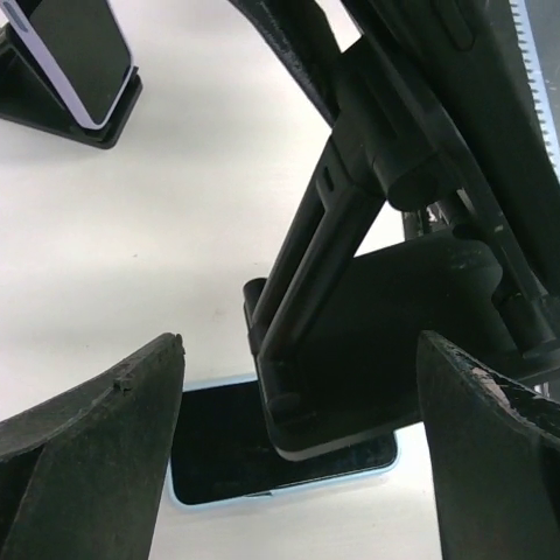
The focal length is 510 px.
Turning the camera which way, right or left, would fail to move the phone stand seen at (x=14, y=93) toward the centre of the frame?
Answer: Right.
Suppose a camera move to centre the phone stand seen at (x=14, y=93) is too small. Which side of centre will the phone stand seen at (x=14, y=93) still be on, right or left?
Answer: Left.
